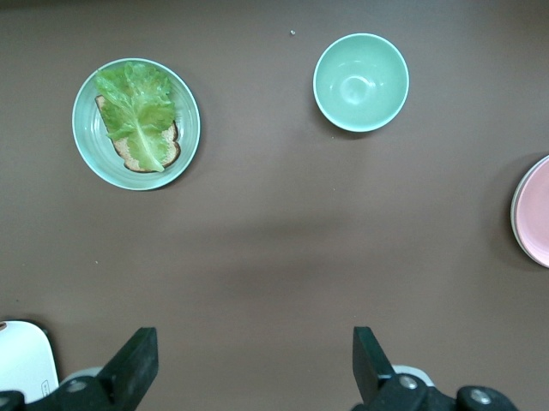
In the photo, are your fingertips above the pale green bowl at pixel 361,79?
Nope.

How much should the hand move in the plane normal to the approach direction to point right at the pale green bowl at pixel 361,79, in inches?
The gripper should go 5.4 in to the right and 9.0 in up.

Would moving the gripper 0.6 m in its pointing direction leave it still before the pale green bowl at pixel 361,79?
nope

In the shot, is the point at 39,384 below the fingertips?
Yep.

